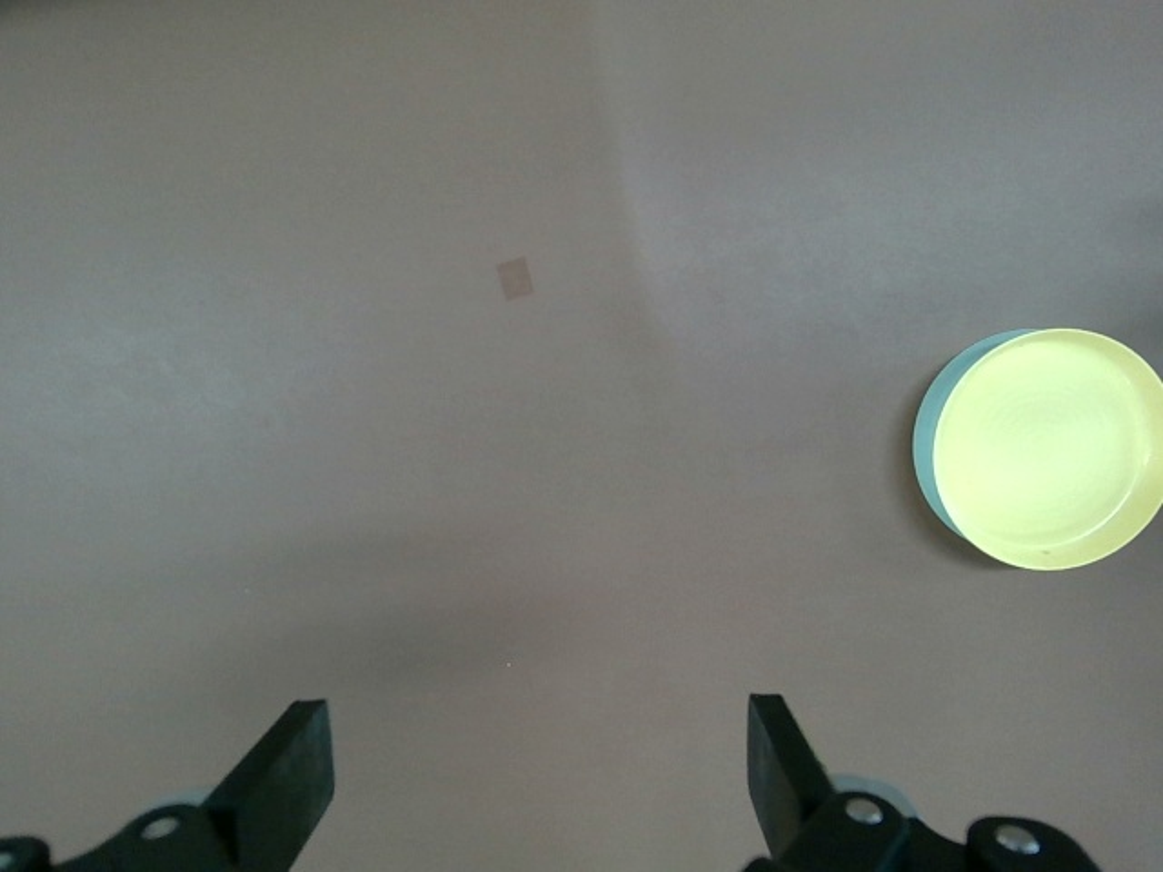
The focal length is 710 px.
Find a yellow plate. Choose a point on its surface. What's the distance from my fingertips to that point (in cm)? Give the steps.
Where the fingertips would meet: pixel (542, 710), depth ~ 16.4 cm
Yellow plate: pixel (1047, 444), depth ~ 55.9 cm
Forward = object depth - fingertip depth = 55.9 - 16.4 = 39.5 cm
Right of the fingertips ~ 37.9 cm
Down from the fingertips ~ -6.2 cm
Straight-line distance = sqrt(forward**2 + right**2 + down**2) = sqrt(39.5**2 + 37.9**2 + (-6.2)**2) = 55.1 cm
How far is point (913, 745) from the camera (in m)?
0.590
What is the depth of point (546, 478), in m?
0.574
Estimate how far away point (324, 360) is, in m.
0.568
